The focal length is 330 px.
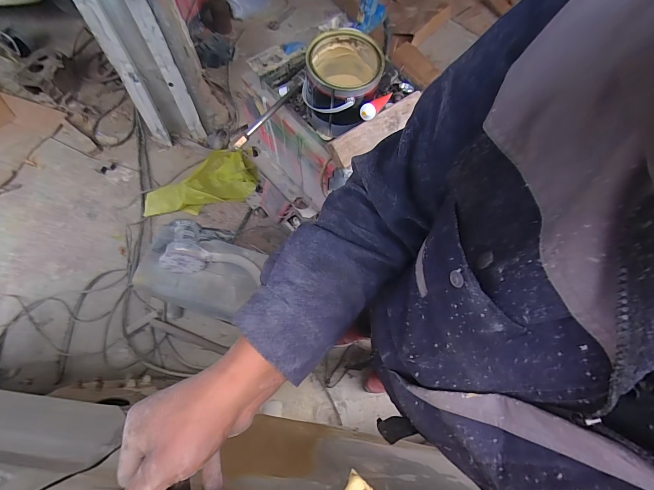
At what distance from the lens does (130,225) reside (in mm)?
1627

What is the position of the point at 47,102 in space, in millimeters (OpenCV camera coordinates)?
(-1658, -849, 1935)

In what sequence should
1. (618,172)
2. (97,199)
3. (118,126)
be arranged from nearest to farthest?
(618,172)
(97,199)
(118,126)

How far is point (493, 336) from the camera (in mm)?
224

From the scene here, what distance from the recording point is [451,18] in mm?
2295

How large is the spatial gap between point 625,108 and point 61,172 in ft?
7.440

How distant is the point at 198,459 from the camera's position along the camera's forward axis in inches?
9.99

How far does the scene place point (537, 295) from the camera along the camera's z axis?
0.192 meters

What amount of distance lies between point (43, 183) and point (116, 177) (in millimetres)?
369

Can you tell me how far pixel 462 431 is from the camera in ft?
0.850

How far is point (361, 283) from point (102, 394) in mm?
977

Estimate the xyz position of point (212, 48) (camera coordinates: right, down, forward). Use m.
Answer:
(-0.709, -1.219, 2.025)

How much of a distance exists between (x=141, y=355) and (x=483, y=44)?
60.60 inches

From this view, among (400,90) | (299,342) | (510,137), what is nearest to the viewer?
(510,137)

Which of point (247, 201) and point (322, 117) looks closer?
point (322, 117)

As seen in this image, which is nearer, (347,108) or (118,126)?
(347,108)

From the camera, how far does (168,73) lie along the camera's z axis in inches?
60.23

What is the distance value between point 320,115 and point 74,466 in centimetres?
72.4

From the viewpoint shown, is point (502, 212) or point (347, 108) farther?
point (347, 108)

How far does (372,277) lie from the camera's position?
13.39 inches

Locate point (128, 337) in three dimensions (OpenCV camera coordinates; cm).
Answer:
(-83.6, 39.2, 137.6)

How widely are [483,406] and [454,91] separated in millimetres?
248

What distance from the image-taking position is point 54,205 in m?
1.679
